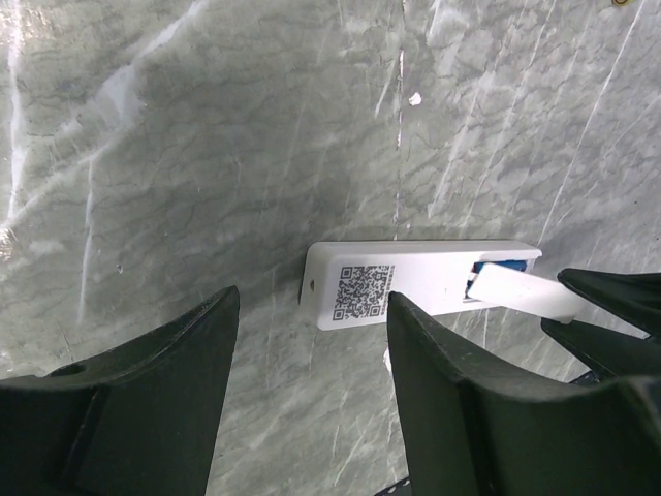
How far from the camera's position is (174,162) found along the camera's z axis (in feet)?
0.471

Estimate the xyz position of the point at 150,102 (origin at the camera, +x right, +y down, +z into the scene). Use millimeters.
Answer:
(-59, -49, 133)

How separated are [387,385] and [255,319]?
0.105 metres

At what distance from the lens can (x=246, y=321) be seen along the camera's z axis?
7.08 inches

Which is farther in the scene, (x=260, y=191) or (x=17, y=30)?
(x=260, y=191)

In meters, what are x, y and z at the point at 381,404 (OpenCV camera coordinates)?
(0.032, 0.094, 0.246)

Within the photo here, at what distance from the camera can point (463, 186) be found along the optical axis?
0.715 feet

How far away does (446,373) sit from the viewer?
80 millimetres

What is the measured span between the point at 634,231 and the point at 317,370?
0.299 m

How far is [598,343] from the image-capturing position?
0.206 m

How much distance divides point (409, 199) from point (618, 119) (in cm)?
17.8

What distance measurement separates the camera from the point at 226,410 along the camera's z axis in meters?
0.191

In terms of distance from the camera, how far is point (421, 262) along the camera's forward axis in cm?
19.1

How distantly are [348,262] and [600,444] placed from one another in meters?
0.134

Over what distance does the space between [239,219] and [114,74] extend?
64 mm

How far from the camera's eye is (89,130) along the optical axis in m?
0.128

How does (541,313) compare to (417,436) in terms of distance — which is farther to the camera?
(541,313)

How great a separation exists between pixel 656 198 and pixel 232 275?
35.8cm

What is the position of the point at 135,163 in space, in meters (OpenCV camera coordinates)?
(-0.066, -0.030, 0.137)

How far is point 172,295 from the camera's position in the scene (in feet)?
0.524

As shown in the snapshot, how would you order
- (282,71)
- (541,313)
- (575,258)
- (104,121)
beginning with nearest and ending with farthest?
(104,121)
(282,71)
(541,313)
(575,258)

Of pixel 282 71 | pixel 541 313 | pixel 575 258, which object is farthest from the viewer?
pixel 575 258

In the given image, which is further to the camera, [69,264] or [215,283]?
[215,283]
